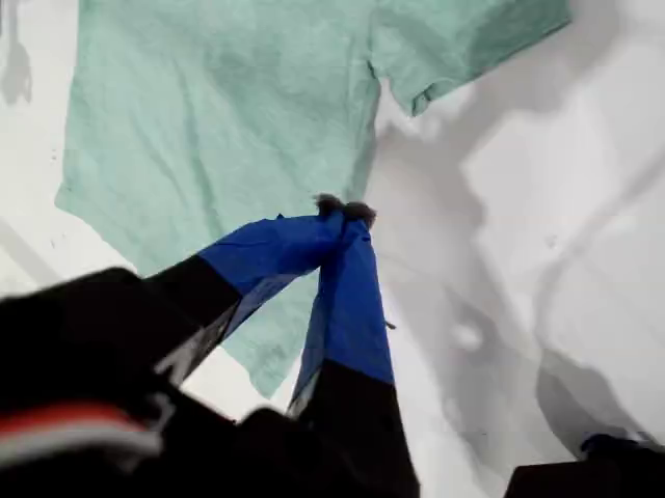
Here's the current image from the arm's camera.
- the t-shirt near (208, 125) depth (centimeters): 34
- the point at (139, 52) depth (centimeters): 35
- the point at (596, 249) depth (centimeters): 24
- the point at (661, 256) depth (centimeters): 23
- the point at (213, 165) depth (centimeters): 35
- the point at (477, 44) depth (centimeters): 24
